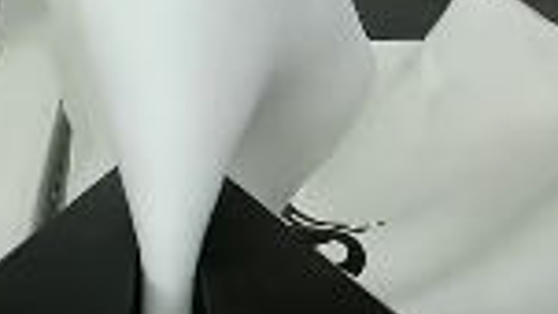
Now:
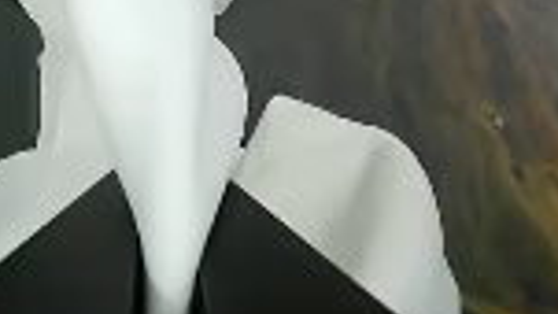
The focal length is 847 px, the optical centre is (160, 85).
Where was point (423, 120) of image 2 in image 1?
out of view
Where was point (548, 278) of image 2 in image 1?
out of view
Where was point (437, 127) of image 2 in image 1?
out of view
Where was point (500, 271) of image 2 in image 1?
out of view
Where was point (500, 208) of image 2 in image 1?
out of view
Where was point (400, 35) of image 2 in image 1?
out of view
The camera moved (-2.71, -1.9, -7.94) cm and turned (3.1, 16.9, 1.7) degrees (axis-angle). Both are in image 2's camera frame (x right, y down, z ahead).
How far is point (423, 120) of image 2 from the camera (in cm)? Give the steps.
Match in image 1: out of view, so can't triangulate
Estimated depth ≈ 58.7 cm
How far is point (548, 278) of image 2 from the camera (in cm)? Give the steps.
Match in image 1: out of view, so can't triangulate
Estimated depth ≈ 48.2 cm
